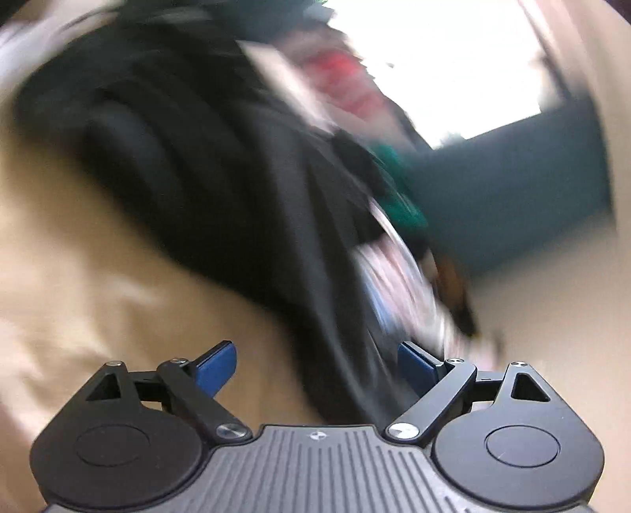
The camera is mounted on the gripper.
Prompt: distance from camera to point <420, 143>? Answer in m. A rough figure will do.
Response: 1.75 m

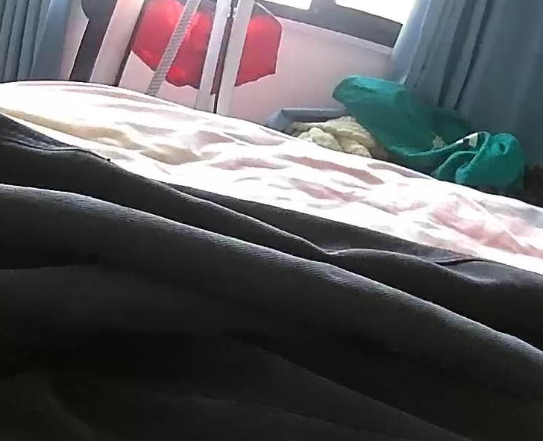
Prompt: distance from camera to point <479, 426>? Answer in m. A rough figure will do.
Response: 0.21 m

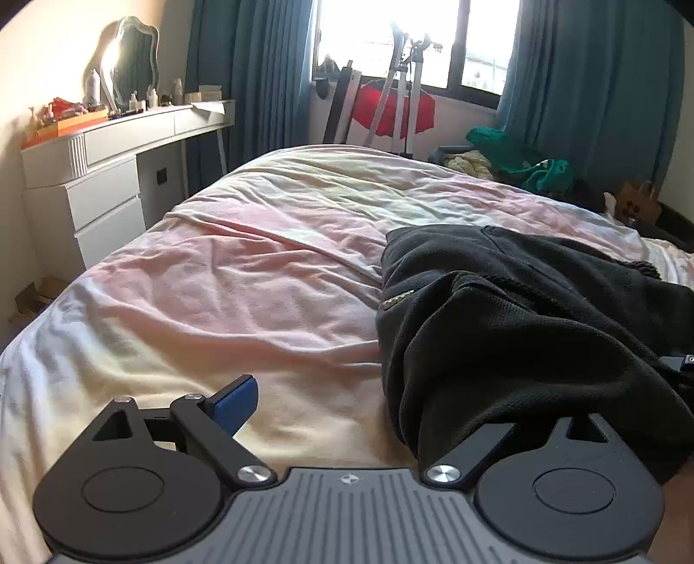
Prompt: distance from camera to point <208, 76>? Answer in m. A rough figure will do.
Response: 1.52 m

